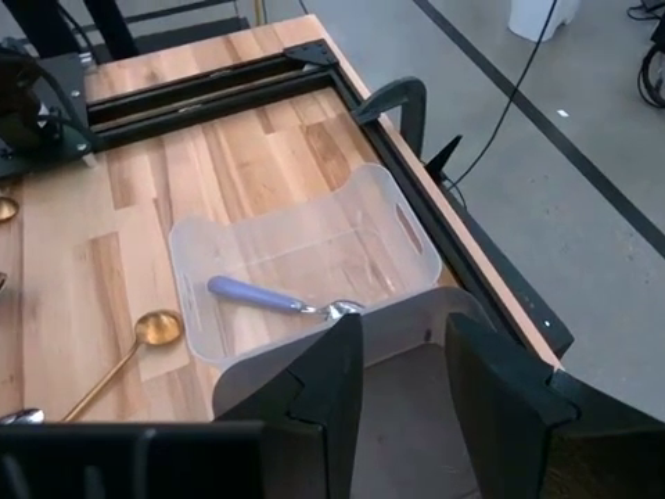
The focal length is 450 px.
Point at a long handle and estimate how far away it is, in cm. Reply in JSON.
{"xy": [225, 286], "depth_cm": 42.0}
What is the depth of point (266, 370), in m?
0.326
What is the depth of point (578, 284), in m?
1.377
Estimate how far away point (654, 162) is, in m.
1.676
